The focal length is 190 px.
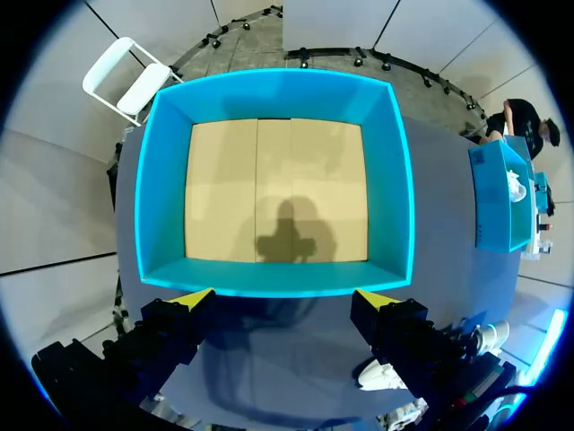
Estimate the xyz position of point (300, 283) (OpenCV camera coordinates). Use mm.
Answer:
(20, 80, 232)

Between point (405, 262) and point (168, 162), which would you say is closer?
point (405, 262)

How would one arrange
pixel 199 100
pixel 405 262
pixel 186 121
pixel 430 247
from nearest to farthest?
pixel 405 262 < pixel 199 100 < pixel 186 121 < pixel 430 247

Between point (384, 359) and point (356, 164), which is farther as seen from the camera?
point (356, 164)

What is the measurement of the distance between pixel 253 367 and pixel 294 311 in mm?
192

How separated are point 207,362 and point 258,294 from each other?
1.115 ft

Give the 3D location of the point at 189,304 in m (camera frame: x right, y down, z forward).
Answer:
(-0.045, 0.040, 0.075)

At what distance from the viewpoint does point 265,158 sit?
0.34m

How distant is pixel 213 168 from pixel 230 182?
1.86 inches

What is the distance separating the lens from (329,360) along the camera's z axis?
13.53 inches

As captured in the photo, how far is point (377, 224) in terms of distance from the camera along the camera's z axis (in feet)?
1.00

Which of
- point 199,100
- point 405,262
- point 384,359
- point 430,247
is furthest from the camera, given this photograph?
point 430,247

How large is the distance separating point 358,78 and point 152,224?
0.37m

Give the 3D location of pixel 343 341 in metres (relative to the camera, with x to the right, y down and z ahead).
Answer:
(0.128, 0.269, 0.344)

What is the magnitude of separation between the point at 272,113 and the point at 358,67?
1493mm

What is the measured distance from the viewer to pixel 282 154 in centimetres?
34.0

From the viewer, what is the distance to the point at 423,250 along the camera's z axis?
1.135 ft

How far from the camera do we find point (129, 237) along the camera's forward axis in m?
0.34

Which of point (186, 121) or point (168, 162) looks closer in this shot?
point (168, 162)

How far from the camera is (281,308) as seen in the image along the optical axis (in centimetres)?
34.3

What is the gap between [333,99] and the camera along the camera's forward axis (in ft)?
0.87

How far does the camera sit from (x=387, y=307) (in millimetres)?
73

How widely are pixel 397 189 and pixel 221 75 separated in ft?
0.99
